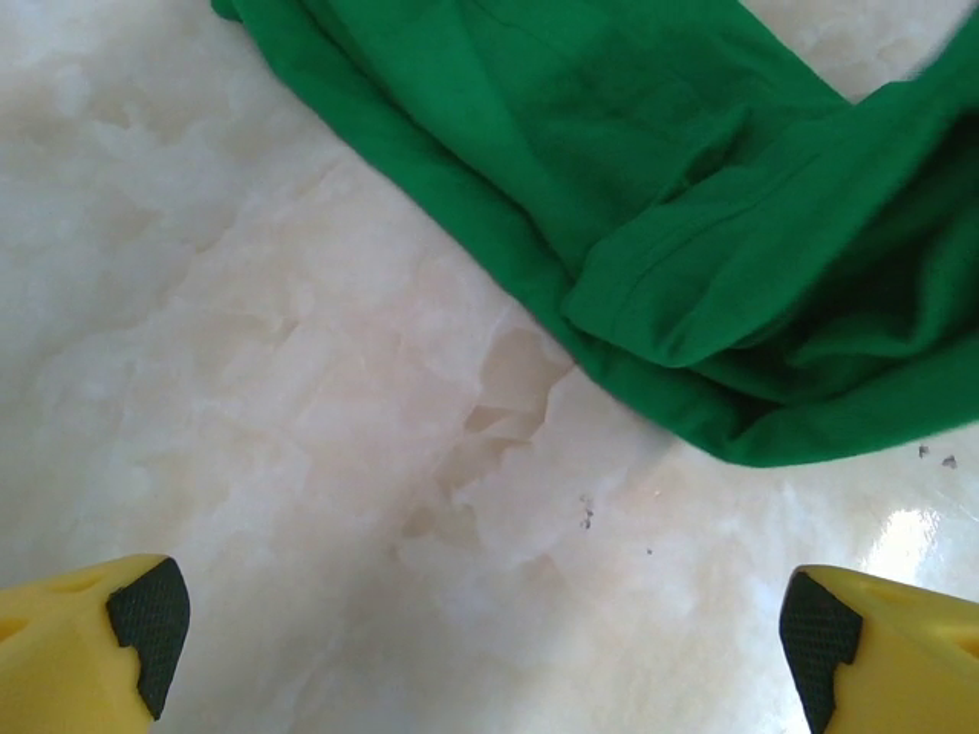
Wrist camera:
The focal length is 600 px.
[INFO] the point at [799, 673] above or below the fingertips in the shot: below
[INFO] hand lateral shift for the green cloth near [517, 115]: 1.1 centimeters right
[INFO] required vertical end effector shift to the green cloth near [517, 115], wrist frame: 6.1 centimeters up
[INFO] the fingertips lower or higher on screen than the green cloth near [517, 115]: lower
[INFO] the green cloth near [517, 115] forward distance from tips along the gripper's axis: 15.9 centimeters
